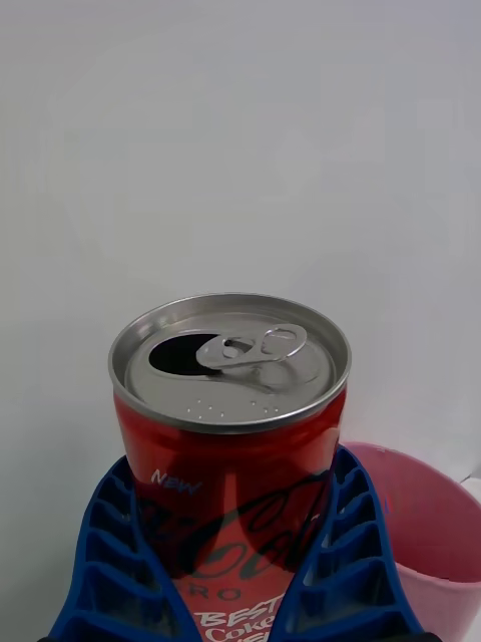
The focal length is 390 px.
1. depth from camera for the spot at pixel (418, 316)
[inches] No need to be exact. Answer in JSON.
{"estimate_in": 16}
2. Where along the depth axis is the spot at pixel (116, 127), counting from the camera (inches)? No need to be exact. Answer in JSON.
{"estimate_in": 7}
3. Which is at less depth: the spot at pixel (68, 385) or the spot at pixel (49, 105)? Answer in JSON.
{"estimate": "spot at pixel (49, 105)"}
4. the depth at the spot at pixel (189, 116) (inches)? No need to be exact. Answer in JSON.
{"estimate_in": 8}
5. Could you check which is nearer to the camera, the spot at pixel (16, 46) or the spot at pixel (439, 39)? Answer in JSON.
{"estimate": "spot at pixel (16, 46)"}
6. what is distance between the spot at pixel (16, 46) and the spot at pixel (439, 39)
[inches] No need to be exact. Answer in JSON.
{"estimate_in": 12}
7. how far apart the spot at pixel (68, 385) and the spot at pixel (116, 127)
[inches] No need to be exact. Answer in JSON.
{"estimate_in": 5}
